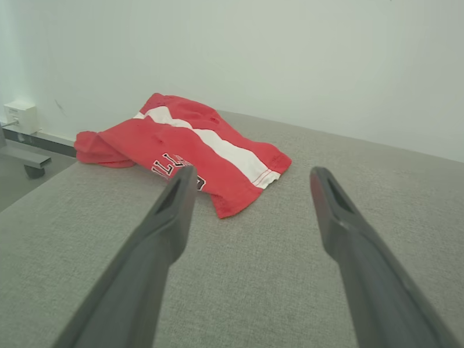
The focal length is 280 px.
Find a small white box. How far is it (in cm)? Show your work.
Pixel: (20, 110)
Edge pixels: (19, 100), (24, 133)
Size in pixels = √((24 - 19)² + (133 - 100)²) = 33 px
Actual size ≈ 10.7 cm
Distance = focal length × actual size / size in pixels = 280 × 10.7 / 33 = 90.8 cm
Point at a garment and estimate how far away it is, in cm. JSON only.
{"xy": [177, 135], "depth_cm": 34.6}
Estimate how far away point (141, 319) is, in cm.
6.1
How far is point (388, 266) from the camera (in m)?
0.065
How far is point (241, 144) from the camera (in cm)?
37.4
